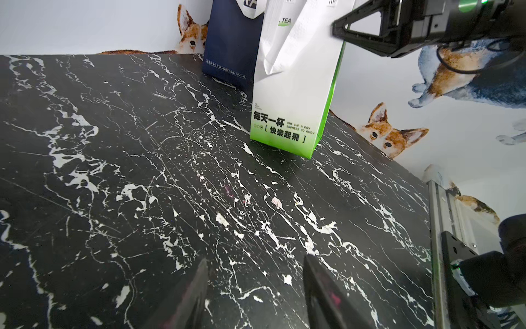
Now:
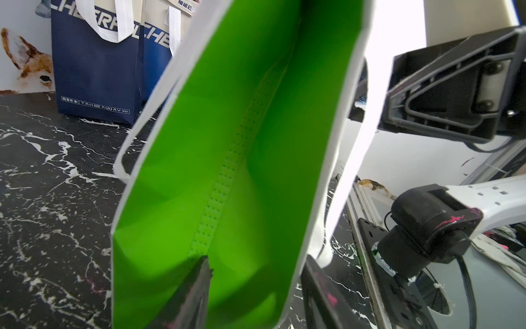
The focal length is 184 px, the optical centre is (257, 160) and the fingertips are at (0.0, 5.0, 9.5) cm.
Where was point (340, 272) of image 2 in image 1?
[406, 265]
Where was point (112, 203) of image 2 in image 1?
[234, 144]
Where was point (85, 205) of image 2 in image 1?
[220, 141]
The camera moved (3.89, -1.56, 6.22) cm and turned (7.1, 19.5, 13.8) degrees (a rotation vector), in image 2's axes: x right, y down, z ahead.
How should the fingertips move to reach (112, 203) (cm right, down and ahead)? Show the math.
In image 1: (234, 144)
Lens distortion: small
With the camera's turn undone = (234, 144) rotated by (-7.1, -19.5, -13.8) degrees = (165, 181)
Disparity in x = 165 - 112 = 53 px
Pixels from centre = 165 - 257 = -92 px
Depth = (focal length * move right - pixels from centre * move ahead) / disparity = (184 * 3.89 - (-92) * 6.22) / 53 = (715.76 - (-572.24)) / 53 = 1288 / 53 = 24.3 cm
Right of the camera ~ -19.2 cm
Down from the camera ~ 5.3 cm
From the fingertips = (right, down, depth) - fingertips = (-19.2, 5.3, 24.3) - (0.0, 5.0, 9.5) = (-19.2, 0.3, 14.8) cm
Between the fingers? no
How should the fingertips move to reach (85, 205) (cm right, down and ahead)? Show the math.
In image 1: (220, 141)
Lens distortion: small
With the camera's turn undone = (220, 141) rotated by (-7.1, -19.5, -13.8) degrees = (146, 182)
Disparity in x = 146 - 85 = 61 px
Pixels from centre = 146 - 257 = -111 px
Depth = (focal length * move right - pixels from centre * move ahead) / disparity = (184 * 3.89 - (-111) * 6.22) / 61 = (715.76 - (-690.42)) / 61 = 1406.18 / 61 = 23.1 cm
Right of the camera ~ -21.7 cm
Down from the camera ~ 5.3 cm
From the fingertips = (right, down, depth) - fingertips = (-21.7, 5.3, 23.1) - (0.0, 5.0, 9.5) = (-21.7, 0.3, 13.6) cm
Between the fingers? no
